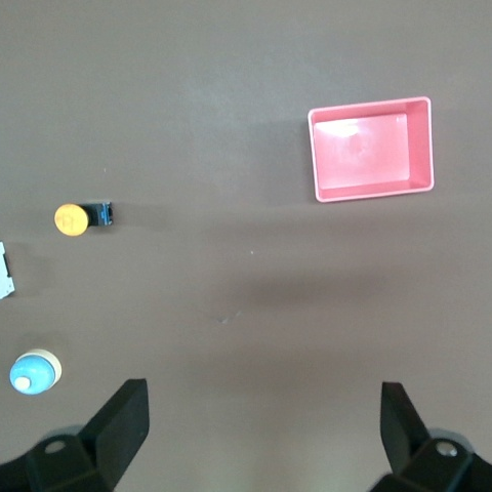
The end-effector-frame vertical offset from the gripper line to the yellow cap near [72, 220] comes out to 55 millimeters up.
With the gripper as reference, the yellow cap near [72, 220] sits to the left.
